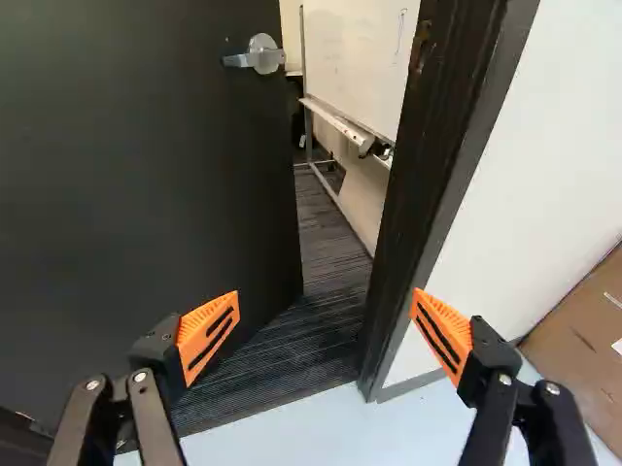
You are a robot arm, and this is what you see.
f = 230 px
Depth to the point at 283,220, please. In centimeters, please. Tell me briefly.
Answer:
Roughly 91.9 centimeters.
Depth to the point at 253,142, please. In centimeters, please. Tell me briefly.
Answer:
Roughly 67.7 centimeters.
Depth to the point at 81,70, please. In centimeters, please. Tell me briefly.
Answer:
Roughly 39.0 centimeters.
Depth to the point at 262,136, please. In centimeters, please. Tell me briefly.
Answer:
Roughly 69.3 centimeters.
